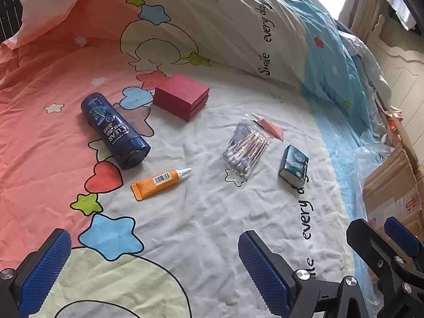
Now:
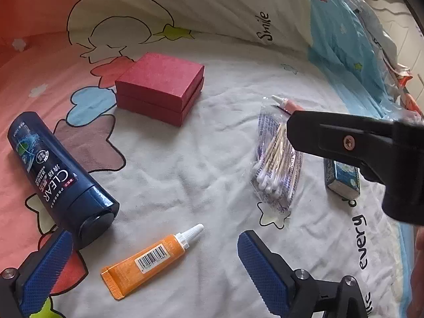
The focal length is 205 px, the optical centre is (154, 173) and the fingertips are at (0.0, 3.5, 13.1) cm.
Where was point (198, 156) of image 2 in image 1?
[195, 138]
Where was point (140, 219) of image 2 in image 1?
[157, 162]
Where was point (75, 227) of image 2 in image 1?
[124, 155]
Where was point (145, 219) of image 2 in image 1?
[160, 162]
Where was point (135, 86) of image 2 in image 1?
[166, 93]
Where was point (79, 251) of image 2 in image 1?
[121, 171]
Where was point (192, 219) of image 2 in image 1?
[186, 166]
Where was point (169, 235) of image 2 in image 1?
[173, 169]
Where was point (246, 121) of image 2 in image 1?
[230, 126]
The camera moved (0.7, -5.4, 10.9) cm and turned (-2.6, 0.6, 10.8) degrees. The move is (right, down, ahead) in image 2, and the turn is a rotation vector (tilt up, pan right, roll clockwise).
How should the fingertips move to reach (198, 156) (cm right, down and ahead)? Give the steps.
Match in image 1: (195, 138)
Lens distortion: too large to triangulate
Estimated depth ≈ 14.8 cm
Right of the camera = (x - centre x) * depth / focal length = (198 - 154) * 14.8 / 205 = 3.2 cm
Down from the camera = (y - centre y) * depth / focal length = (156 - 173) * 14.8 / 205 = -1.2 cm
Offset = (right, down, depth) - fingertips = (3.2, -1.2, 14.8) - (0.0, 3.5, 13.1) = (3.2, -4.7, 1.7) cm
Between the fingers? no
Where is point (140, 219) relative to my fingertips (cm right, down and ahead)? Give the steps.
Match in image 1: (157, 162)
Lens distortion: small
Corrected for the turn = (157, 162) rotated by (2.6, -0.6, -10.8) degrees = (152, 153)
Parallax in y = 153 - 219 = -66 px
Pixels from centre = 153 - 173 = -20 px
Depth = (focal length * move down - pixels from centre * move ahead) / parallax = (205 * (-5.4) - (-20) * 10.9) / (-66) = (-1107 - (-218)) / (-66) = -889 / (-66) = 13.5 cm
Right of the camera = (x - centre x) * depth / focal length = (140 - 154) * 13.5 / 205 = -0.9 cm
Down from the camera = (y - centre y) * depth / focal length = (219 - 173) * 13.5 / 205 = 3.0 cm
Offset = (right, down, depth) - fingertips = (-0.9, 3.0, 13.5) - (0.0, 3.5, 13.1) = (-0.9, -0.5, 0.4) cm
Between the fingers? maybe
